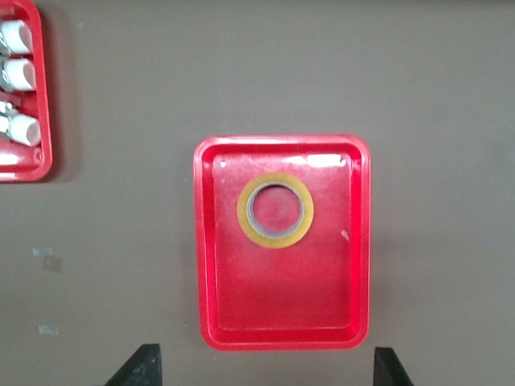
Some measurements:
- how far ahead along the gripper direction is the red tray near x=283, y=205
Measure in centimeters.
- In the pointing direction, the distance still to close between the jaws and the red tray near x=283, y=205 is 41.9 cm.
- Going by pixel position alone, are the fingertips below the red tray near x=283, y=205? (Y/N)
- Y.
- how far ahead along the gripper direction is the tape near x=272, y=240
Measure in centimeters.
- In the pointing direction, the distance still to close between the jaws and the tape near x=272, y=240 is 37.4 cm.
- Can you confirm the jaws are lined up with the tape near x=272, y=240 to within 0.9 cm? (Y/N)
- N
